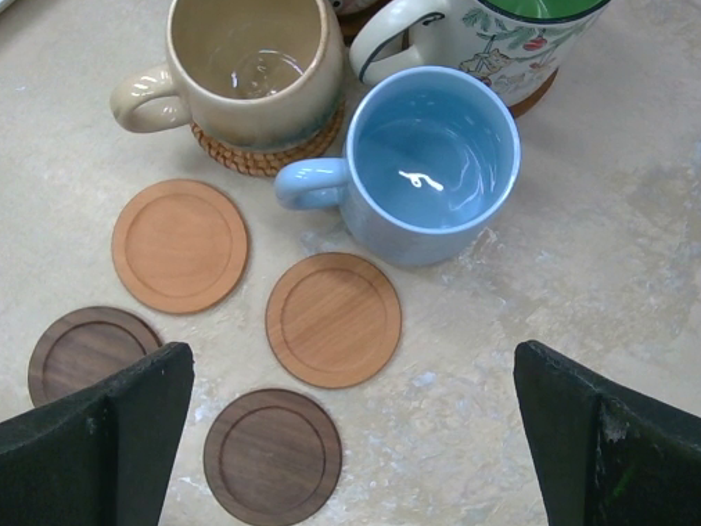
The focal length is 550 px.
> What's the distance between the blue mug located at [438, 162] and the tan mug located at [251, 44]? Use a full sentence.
The distance separating the blue mug located at [438, 162] and the tan mug located at [251, 44] is roughly 14.1 centimeters.
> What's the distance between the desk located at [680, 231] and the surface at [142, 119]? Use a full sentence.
The distance separating the desk located at [680, 231] and the surface at [142, 119] is roughly 36.3 centimeters.
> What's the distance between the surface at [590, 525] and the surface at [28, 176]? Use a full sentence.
The distance separating the surface at [590, 525] and the surface at [28, 176] is roughly 39.4 centimeters.
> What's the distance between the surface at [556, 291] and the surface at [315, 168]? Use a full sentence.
The distance separating the surface at [556, 291] and the surface at [315, 168] is roughly 19.3 centimeters.
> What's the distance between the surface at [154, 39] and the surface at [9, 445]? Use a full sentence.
The distance separating the surface at [154, 39] and the surface at [9, 445] is roughly 36.6 centimeters.
